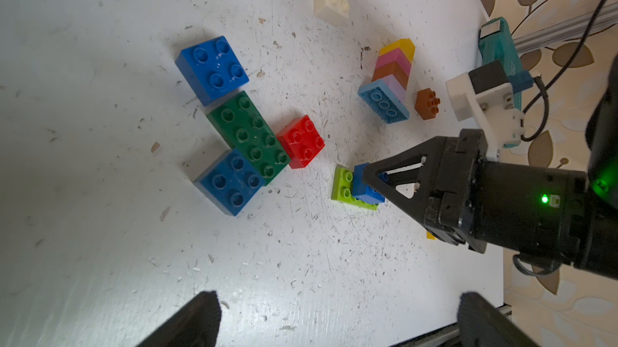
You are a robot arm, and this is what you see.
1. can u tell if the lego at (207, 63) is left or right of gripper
Left
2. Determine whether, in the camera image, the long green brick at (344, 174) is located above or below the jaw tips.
Above
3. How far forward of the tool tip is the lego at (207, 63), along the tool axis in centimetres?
10.9 centimeters
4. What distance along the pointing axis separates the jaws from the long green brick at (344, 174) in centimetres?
15.9 centimeters
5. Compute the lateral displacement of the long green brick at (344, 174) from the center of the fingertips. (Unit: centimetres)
0.6 centimeters right
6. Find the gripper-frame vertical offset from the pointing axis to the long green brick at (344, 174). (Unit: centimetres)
3.5 centimeters down
